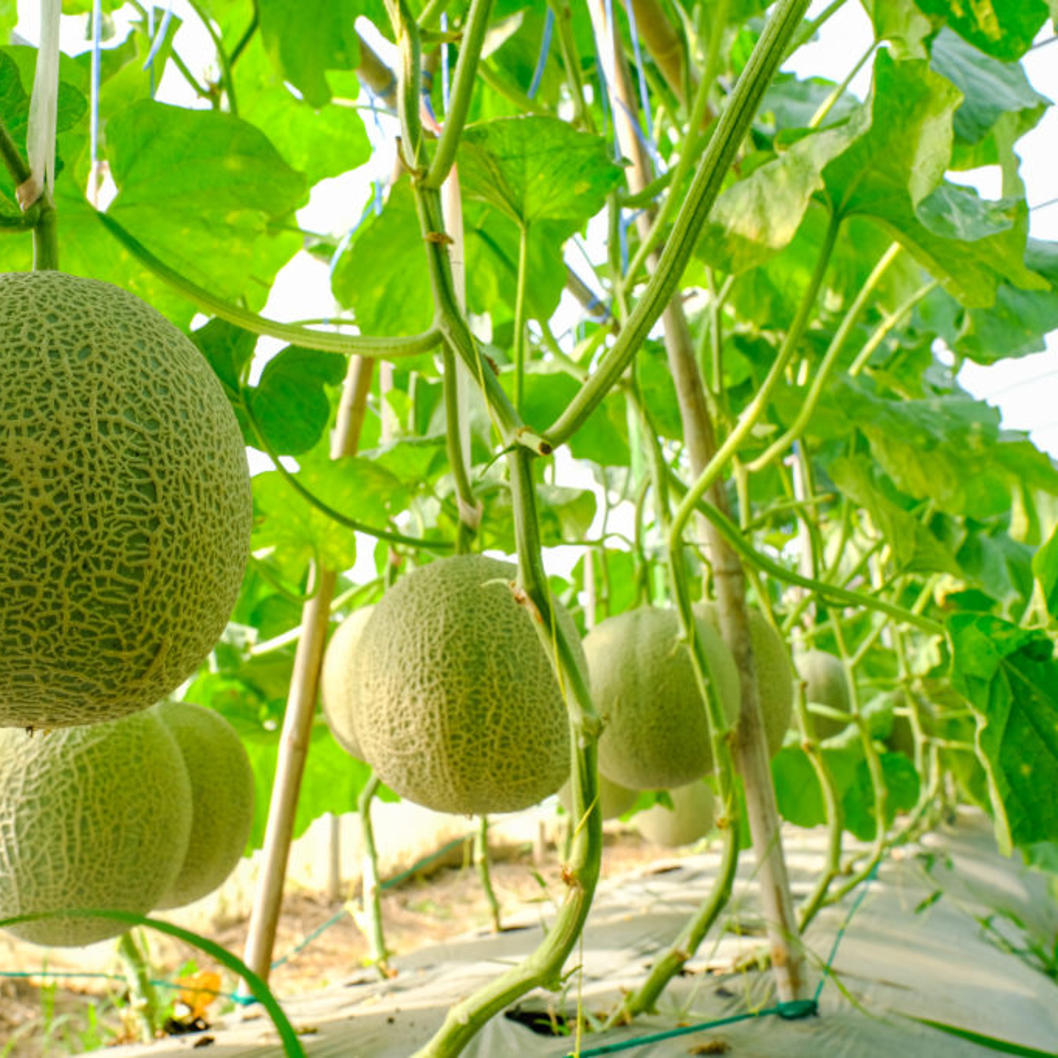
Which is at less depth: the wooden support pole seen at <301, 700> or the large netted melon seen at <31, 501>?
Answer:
the large netted melon
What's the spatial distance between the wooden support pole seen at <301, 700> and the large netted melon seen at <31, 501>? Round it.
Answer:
~47 cm
